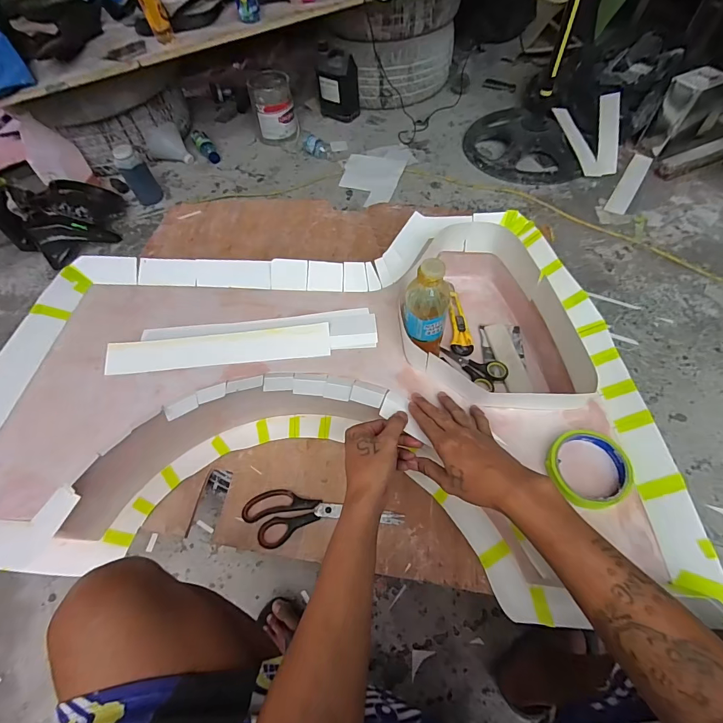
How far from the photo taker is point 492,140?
1.509 m

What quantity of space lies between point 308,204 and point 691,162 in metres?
1.357

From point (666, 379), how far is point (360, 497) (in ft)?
3.024

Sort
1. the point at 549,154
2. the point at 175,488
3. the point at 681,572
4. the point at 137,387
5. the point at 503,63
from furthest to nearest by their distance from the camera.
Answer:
the point at 503,63, the point at 549,154, the point at 175,488, the point at 137,387, the point at 681,572

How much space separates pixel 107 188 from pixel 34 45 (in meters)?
0.429

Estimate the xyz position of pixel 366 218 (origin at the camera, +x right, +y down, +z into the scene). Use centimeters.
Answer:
(1.3, -35.4, 95.0)

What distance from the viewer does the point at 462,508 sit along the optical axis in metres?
0.573

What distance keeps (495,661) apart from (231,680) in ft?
1.688

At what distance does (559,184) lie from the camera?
1.350 m

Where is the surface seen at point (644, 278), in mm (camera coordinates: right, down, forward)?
(823, -240, 1112)

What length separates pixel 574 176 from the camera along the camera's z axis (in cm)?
135.8

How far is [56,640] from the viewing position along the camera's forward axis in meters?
0.338

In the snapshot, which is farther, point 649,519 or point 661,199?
point 661,199

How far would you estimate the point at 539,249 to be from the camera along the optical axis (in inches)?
25.19

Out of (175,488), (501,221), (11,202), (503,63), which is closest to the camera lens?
(175,488)

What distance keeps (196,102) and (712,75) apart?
204.8cm

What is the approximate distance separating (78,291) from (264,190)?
954mm

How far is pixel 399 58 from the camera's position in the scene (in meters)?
1.546

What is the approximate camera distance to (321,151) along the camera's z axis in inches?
59.98

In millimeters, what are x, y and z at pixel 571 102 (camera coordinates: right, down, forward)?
(790, -971, 1437)

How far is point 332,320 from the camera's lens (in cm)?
60.0

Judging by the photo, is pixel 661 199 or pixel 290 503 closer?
pixel 290 503

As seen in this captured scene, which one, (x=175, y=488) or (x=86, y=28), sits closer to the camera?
(x=175, y=488)
